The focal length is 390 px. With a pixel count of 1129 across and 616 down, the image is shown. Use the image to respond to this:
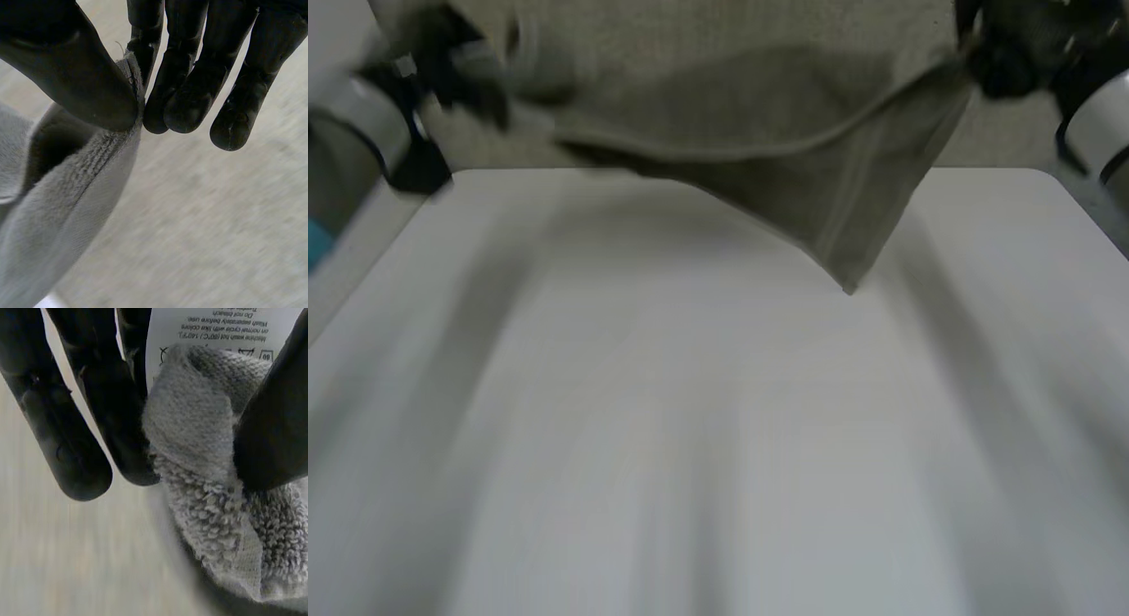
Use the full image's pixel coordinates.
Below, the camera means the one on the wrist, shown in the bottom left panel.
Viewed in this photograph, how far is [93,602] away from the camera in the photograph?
529 millimetres

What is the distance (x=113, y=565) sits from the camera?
1.756 feet

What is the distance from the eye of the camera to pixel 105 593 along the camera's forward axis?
0.531 m

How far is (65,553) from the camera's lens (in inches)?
20.85

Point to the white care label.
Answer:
(225, 311)

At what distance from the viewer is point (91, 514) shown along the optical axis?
0.538 meters

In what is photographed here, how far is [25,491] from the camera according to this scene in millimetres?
531

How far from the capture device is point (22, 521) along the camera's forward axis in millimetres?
527

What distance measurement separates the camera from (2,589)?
518mm

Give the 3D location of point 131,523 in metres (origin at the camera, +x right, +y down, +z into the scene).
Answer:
(-0.031, 0.086, 0.543)

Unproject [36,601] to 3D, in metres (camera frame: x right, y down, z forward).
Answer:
(-0.155, 0.187, 0.521)
